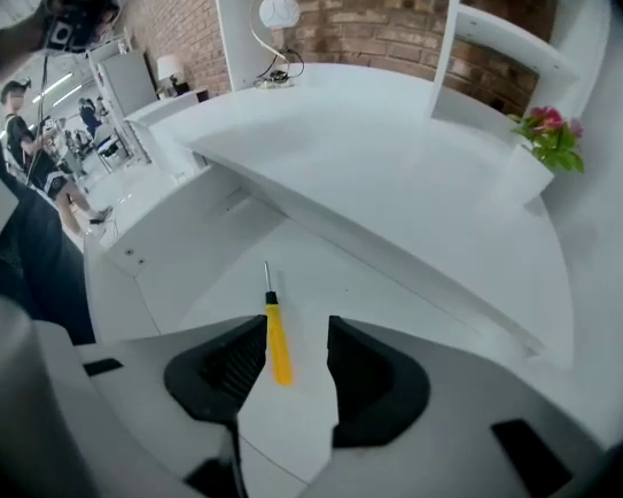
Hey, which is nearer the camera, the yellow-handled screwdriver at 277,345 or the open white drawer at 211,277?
The yellow-handled screwdriver.
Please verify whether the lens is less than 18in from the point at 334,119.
Yes.
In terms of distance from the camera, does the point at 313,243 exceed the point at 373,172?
Yes.
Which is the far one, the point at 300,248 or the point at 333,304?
The point at 300,248.
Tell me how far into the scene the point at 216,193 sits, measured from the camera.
About 12.1in.
